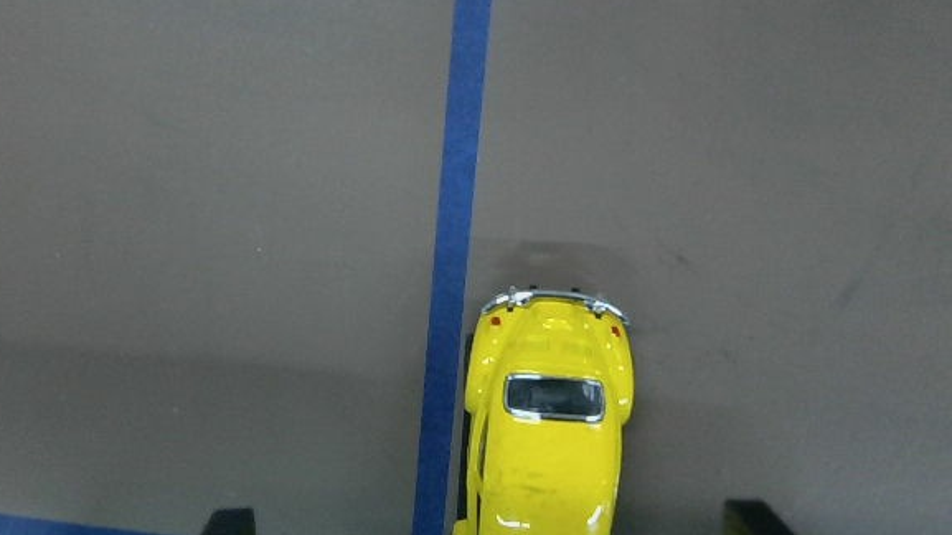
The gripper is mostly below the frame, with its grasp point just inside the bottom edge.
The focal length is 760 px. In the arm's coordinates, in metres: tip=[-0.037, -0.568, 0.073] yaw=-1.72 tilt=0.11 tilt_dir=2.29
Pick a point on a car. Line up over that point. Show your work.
Car: at (550, 359)
Spot straight below the gripper: (485, 447)
Offset right in the picture ≈ 0.016 m
Offset up in the picture ≈ 0.020 m
Picture right, in the arm's axes = (cos(yaw), sin(yaw)) = (cos(-1.72), sin(-1.72)) = (-0.149, -0.989)
Picture up, in the arm's axes = (-sin(yaw), cos(yaw)) = (0.989, -0.149)
Move = offset right × picture right + offset up × picture up = 0.016 × (-0.149, -0.989) + 0.020 × (0.989, -0.149) = (0.017, -0.019) m
Target = tip + move = (-0.037, -0.568) + (0.017, -0.019) = (-0.020, -0.587) m
Distance to move = √(0.017² + (-0.019)²) = 0.025 m
Lined up already (within 0.02 m)? 0.025 ≥ 0.02, so no
